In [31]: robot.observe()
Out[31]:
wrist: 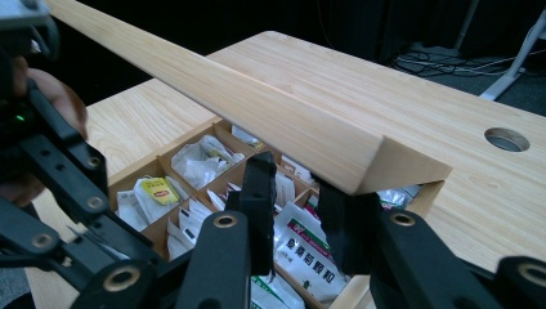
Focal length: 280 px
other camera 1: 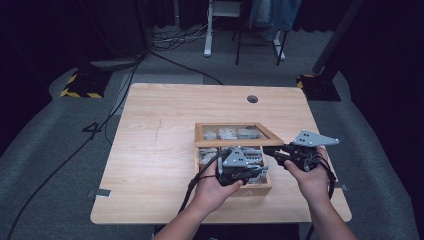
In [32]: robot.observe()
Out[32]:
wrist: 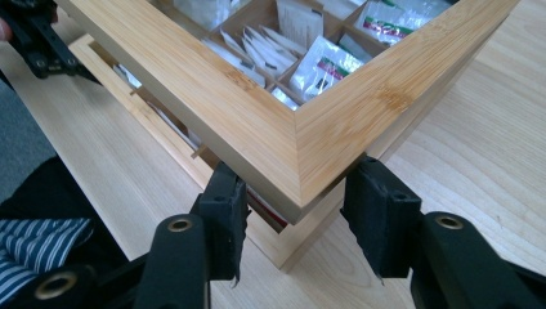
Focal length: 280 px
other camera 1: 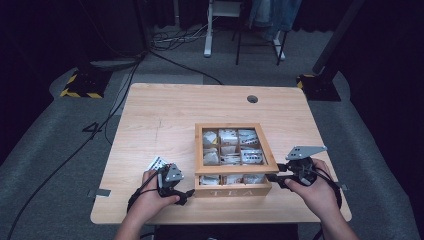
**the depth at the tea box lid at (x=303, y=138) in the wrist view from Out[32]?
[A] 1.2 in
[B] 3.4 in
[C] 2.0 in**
[B]

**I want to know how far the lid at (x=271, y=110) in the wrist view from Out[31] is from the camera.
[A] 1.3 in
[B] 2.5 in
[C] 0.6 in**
[B]

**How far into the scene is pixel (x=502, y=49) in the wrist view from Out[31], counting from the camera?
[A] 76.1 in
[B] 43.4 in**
[A]

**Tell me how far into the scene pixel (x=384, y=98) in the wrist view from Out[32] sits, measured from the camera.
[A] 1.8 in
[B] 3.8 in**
[B]

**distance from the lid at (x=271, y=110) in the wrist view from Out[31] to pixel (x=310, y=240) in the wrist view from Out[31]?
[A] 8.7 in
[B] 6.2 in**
[B]

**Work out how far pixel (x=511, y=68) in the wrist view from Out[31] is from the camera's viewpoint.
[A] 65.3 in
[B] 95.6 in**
[A]

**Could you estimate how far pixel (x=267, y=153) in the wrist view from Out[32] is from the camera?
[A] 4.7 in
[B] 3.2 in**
[B]

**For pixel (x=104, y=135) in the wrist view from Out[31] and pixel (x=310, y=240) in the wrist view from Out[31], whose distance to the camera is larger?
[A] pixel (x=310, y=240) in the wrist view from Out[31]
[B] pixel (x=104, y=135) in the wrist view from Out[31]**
[B]

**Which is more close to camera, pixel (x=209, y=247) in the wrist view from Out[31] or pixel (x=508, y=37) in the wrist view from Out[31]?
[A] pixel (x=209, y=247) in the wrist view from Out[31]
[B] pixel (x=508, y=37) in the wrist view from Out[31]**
[A]

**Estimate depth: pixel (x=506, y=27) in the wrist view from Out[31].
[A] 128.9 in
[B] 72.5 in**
[B]

